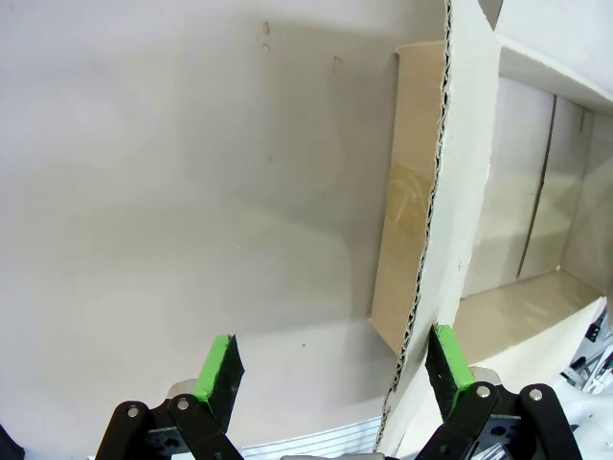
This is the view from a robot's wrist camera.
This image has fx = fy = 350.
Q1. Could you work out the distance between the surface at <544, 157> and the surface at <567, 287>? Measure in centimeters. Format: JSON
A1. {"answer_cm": 18.5}

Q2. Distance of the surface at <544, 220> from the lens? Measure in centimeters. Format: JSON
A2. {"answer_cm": 37.8}

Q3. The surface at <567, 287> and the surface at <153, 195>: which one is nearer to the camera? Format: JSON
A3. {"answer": "surface at <153, 195>"}

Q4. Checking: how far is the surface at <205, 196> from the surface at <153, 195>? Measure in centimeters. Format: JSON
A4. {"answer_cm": 3.7}

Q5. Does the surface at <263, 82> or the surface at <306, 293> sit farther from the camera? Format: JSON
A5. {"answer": "surface at <306, 293>"}

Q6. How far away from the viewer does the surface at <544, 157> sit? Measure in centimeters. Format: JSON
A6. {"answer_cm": 33.7}

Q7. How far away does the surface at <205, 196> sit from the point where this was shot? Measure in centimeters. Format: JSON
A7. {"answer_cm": 23.9}

